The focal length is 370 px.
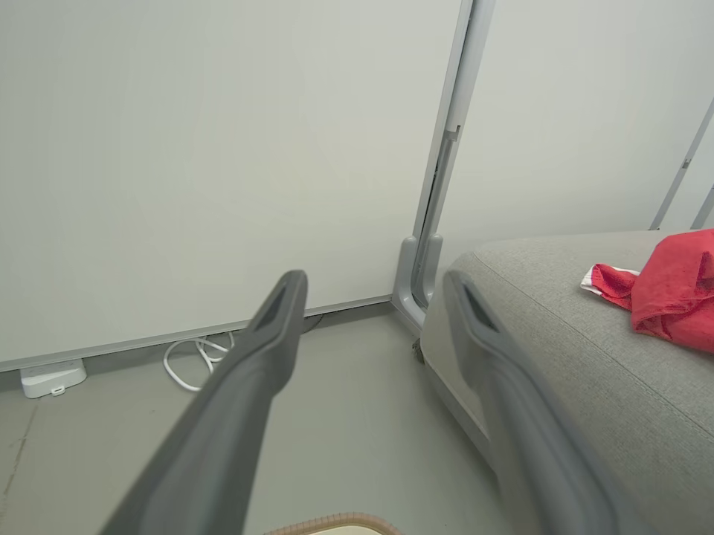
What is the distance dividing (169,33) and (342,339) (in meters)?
0.668

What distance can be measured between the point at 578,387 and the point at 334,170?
539mm

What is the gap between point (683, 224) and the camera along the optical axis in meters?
1.220

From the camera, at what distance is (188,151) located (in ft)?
1.925

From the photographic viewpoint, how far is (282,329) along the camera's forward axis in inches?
3.33

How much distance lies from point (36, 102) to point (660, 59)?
4.579 ft

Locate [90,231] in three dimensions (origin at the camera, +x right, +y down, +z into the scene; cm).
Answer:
(-41.3, -5.6, 58.5)

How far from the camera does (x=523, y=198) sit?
0.966m

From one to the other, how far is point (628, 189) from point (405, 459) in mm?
1166

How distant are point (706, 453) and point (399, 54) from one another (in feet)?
2.309

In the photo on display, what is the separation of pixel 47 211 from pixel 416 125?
0.639 m

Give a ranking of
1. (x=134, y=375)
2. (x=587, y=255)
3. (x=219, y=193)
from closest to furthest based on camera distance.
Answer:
1. (x=587, y=255)
2. (x=219, y=193)
3. (x=134, y=375)

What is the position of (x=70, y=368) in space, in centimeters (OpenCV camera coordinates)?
(-51.9, 18.5, 68.6)

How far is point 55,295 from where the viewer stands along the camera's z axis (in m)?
0.608

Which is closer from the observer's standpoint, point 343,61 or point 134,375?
point 343,61

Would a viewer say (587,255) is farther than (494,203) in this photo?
No

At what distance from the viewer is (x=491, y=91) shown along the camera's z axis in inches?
29.73

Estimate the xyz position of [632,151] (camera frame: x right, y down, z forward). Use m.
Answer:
(0.878, -0.371, 1.056)

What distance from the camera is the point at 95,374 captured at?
72.1 cm

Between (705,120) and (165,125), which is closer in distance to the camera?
(165,125)

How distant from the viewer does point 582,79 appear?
83.5cm

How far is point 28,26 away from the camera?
0.441 meters

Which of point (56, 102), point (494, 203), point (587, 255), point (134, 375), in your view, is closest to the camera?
point (56, 102)
